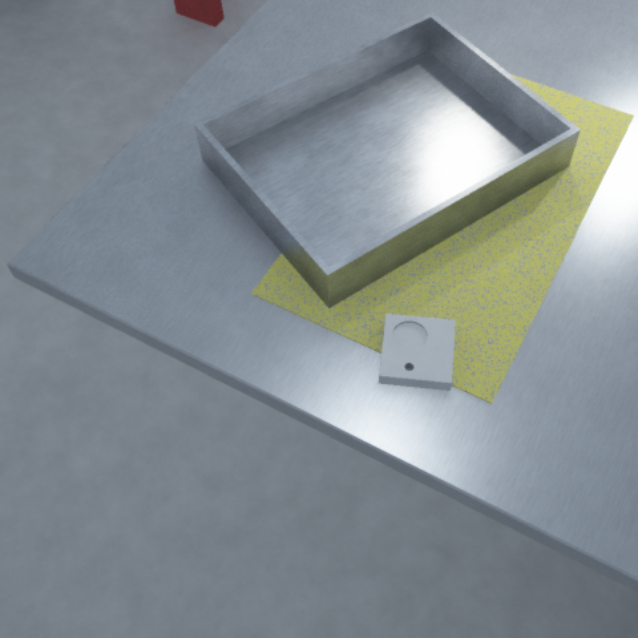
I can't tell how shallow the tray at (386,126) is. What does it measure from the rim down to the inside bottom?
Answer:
Approximately 2.0 inches
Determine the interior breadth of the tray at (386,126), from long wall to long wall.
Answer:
Approximately 10.0 inches
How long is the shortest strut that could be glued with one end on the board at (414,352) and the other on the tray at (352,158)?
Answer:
Approximately 1.9 inches
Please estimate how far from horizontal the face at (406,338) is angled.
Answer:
Approximately 0°
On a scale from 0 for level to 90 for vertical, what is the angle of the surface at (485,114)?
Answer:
Approximately 0°
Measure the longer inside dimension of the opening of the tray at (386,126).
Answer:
Approximately 13.2 inches
